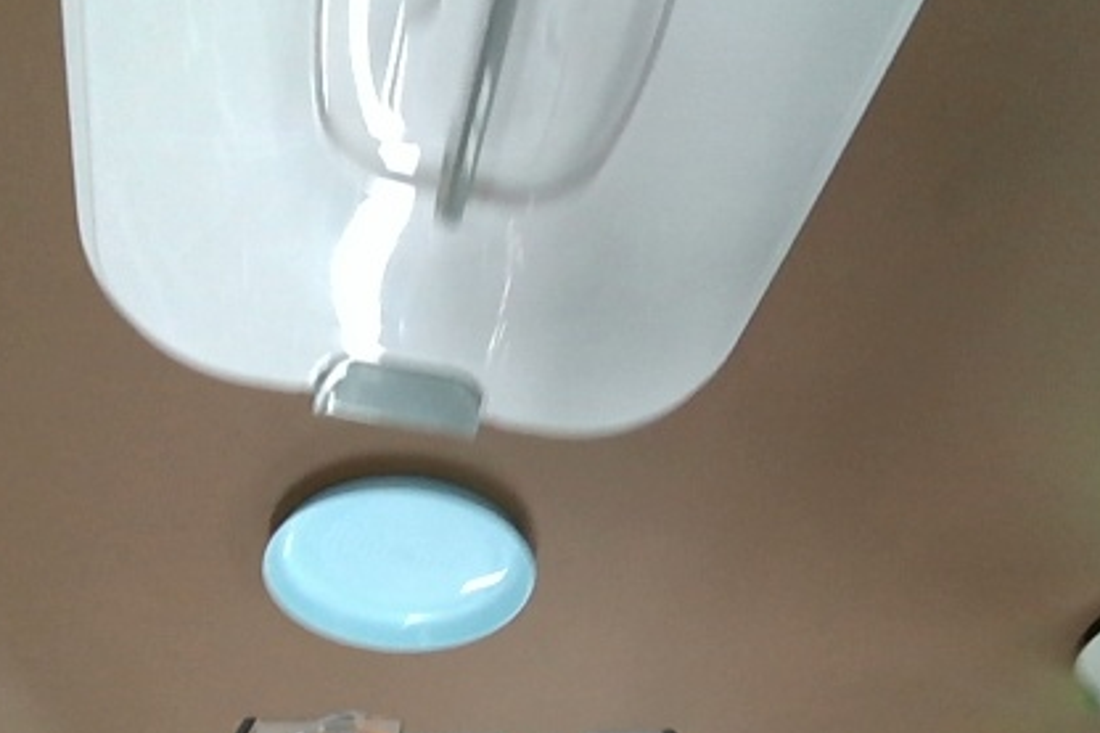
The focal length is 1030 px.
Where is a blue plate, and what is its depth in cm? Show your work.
Pixel: (390, 564)
Endpoints: (265, 564), (532, 564)
Size in pixels = 532 - 265 = 267 px
Actual size: about 18.8 cm
Distance = focal length * actual size / size in pixels = 1030 * 18.8 / 267 = 72.5 cm
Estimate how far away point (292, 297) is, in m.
0.37
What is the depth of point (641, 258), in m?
0.36
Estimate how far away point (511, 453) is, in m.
0.66
